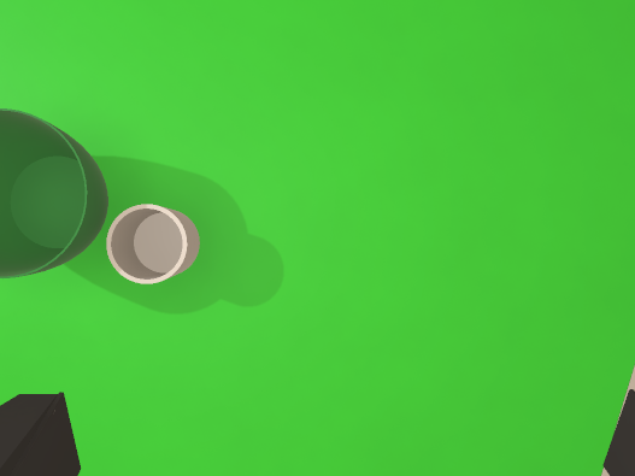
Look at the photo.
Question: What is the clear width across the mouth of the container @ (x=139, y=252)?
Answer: 4.1 centimetres

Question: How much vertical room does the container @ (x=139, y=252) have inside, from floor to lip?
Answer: 4.7 centimetres

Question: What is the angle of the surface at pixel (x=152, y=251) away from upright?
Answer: 90°

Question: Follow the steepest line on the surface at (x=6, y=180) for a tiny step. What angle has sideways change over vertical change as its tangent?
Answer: 25°

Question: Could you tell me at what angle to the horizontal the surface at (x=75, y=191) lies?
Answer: 0°

